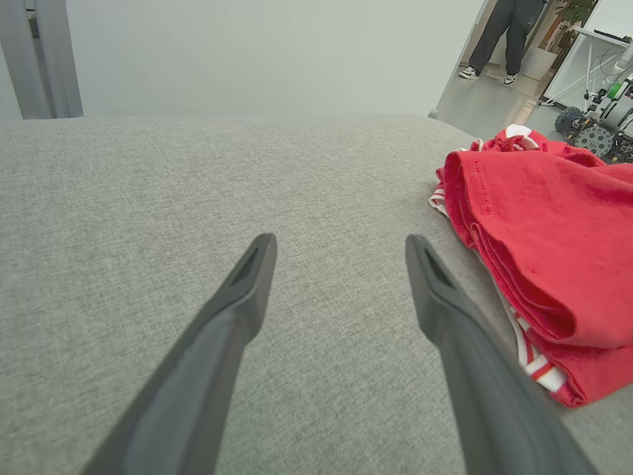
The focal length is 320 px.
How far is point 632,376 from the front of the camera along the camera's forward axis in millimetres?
174

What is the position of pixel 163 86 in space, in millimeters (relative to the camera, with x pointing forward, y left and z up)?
(535, 255, 253)

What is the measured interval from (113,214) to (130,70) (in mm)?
449

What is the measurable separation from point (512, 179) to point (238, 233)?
0.199 metres

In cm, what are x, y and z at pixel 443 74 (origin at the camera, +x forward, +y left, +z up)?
(94.1, -38.7, 49.8)

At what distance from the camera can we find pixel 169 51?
1.661 ft

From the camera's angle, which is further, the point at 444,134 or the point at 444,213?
the point at 444,134

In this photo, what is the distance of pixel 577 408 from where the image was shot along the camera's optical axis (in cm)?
15.5

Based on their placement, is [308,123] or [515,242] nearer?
[515,242]

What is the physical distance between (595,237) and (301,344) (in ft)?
0.735

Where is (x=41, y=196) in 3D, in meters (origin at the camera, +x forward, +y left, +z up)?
(0.167, 0.142, 0.021)

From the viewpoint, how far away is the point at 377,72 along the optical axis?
788 millimetres

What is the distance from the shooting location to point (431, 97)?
3.236 ft

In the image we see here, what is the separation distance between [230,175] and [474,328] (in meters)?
0.187

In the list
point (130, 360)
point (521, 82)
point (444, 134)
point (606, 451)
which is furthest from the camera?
point (521, 82)

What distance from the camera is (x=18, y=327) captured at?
0.116 m

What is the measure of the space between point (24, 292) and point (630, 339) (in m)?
0.302

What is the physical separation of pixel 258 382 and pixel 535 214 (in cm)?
21.7

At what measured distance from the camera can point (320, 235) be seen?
19.3cm

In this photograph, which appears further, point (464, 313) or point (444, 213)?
point (444, 213)

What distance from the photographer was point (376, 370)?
139mm

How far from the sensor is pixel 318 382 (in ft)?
0.421

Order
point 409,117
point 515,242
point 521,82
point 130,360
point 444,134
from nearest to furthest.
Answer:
point 130,360
point 515,242
point 444,134
point 409,117
point 521,82
